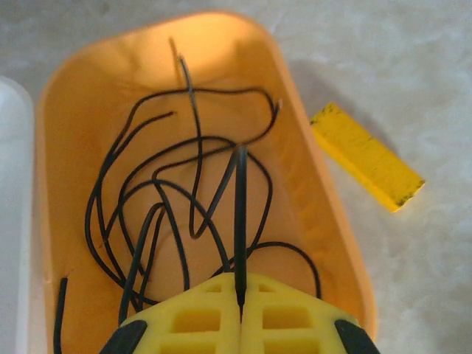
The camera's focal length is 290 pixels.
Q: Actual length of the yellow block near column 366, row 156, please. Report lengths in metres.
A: I'd put the yellow block near column 366, row 156 at 0.090 m.
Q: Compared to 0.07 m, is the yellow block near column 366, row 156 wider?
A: no
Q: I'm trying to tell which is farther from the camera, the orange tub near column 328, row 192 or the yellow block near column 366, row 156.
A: The yellow block, I'd say.
